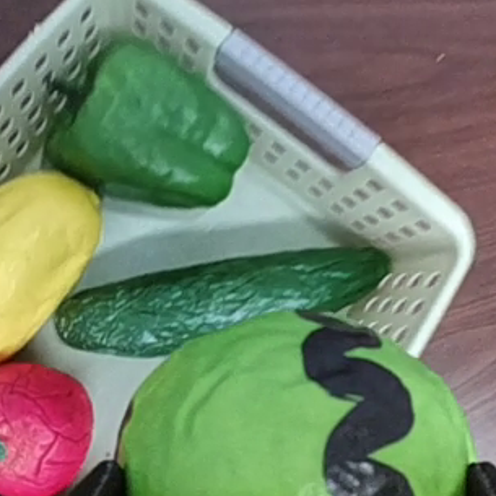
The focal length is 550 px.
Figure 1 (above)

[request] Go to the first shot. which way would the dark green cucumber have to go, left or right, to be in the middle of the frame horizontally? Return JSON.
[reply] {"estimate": "right"}
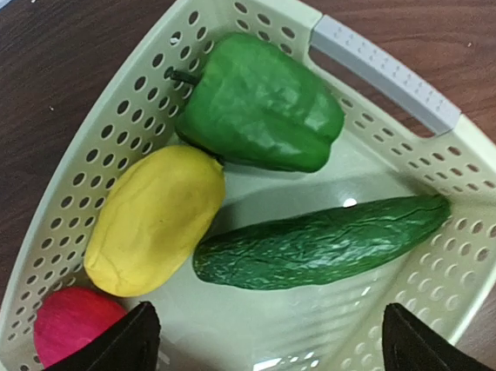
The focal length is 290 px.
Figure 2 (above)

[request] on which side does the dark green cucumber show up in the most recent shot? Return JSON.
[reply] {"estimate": "right"}
